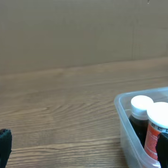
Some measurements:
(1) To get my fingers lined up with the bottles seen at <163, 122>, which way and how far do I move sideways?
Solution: right 7.5cm
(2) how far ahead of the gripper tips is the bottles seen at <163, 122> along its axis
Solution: 4.0cm
